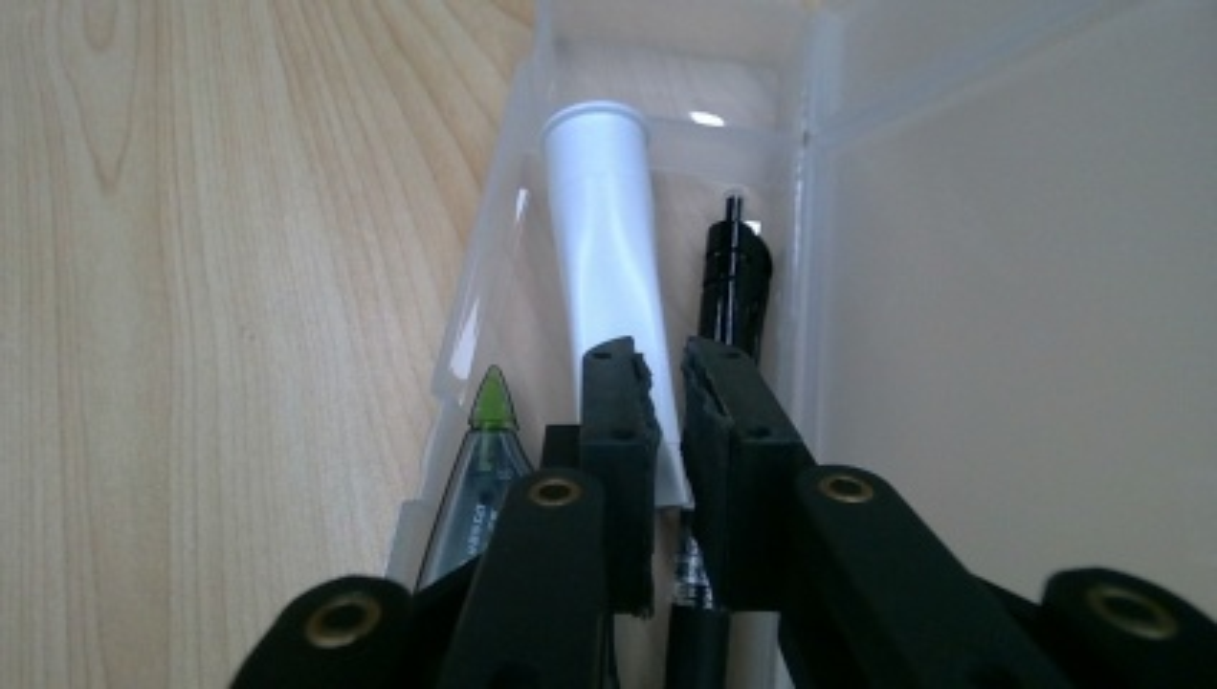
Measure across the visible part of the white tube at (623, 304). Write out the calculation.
Physical size ≈ 1.7 cm
Opposite edges: (570, 310), (661, 300)
Size in pixels = √((661 - 570)² + (310 - 300)²) = 92 px
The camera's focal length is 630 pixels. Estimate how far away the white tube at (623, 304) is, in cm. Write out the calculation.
Depth = focal length × physical size / size in pixels = 630 × 1.7 / 92 = 11.6 cm
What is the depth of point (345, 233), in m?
0.158
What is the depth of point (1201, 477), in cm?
14.0
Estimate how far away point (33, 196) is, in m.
0.161
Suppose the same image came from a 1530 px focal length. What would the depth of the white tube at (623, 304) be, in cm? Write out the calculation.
Depth = focal length × physical size / size in pixels = 1530 × 1.7 / 92 = 28.3 cm
